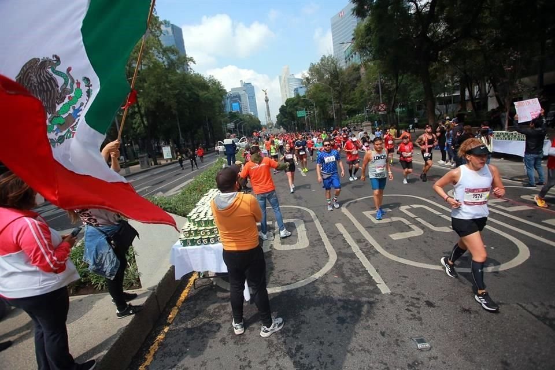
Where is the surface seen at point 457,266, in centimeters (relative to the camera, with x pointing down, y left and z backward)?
(117, -258, -441)

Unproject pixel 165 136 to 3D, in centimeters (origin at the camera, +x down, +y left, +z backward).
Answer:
(-865, 1981, -5450)

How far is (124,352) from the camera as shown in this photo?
3199 millimetres

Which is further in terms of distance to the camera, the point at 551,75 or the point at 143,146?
the point at 143,146

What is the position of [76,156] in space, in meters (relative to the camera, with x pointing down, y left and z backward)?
(-0.21, 1.48, -2.26)

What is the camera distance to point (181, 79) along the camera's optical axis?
42875 millimetres

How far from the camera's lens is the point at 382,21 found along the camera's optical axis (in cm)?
1997

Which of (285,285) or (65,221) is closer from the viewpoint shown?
(285,285)

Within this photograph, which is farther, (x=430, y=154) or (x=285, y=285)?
(x=430, y=154)

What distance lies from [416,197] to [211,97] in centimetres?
5209

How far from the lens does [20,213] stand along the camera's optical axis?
2.28 m

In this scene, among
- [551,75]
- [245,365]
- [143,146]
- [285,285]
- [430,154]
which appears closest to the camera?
[245,365]

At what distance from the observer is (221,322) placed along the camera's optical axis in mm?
3674

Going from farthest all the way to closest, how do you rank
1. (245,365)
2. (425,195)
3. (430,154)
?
(430,154) > (425,195) > (245,365)

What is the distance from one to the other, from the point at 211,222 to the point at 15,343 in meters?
2.44

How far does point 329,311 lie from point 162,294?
7.40 ft

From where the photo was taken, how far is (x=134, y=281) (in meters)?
4.40

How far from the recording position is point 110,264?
10.8 ft

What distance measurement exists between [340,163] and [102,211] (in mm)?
7268

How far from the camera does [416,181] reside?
10523 millimetres

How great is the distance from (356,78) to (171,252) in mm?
60814

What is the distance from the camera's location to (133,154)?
59250mm

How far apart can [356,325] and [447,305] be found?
1120 mm
